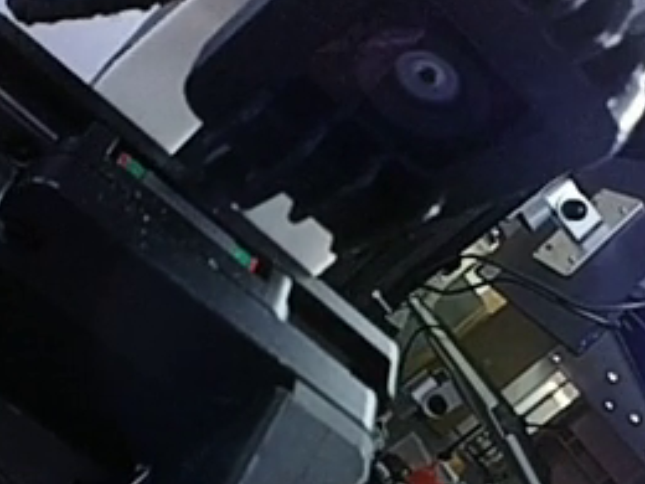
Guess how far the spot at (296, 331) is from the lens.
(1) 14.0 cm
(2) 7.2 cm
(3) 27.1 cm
1
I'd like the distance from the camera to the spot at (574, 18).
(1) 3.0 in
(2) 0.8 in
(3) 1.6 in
1
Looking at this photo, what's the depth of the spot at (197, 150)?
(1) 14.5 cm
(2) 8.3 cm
1
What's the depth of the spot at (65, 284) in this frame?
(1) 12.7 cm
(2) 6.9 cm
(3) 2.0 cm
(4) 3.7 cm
1
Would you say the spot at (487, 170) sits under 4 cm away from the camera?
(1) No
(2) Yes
1
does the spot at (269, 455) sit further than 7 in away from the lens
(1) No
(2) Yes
1
